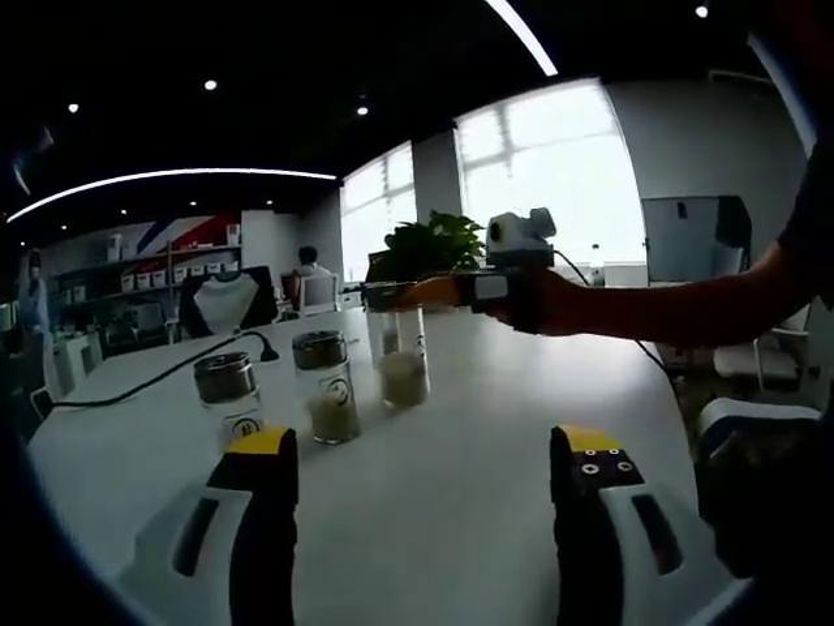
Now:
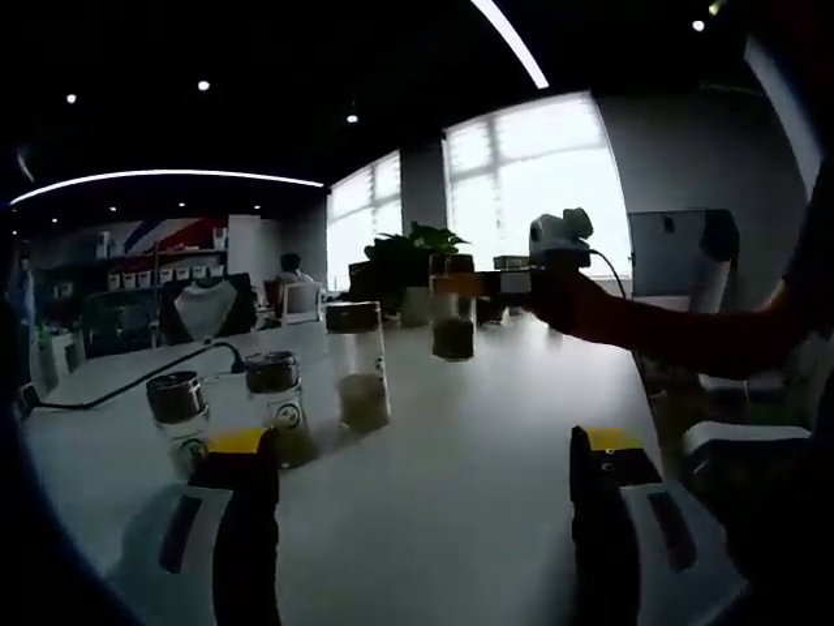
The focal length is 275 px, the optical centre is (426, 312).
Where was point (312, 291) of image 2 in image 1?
[328, 283]
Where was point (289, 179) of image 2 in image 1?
[301, 173]
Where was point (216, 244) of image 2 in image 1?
[230, 240]
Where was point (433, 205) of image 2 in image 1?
[447, 194]
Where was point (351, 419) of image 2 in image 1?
[392, 396]
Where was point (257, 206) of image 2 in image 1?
[269, 201]
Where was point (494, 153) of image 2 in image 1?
[506, 141]
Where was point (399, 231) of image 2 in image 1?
[415, 220]
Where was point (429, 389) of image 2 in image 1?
[461, 368]
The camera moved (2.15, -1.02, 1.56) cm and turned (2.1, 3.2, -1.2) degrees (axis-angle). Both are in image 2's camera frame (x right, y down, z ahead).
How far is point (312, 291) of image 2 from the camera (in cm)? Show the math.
Match in image 1: (328, 283)
Lens distortion: too large to triangulate
Depth by eye ≈ 248.9 cm
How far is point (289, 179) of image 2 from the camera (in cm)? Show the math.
Match in image 1: (301, 173)
Lens distortion: too large to triangulate
Depth by eye ≈ 323.1 cm
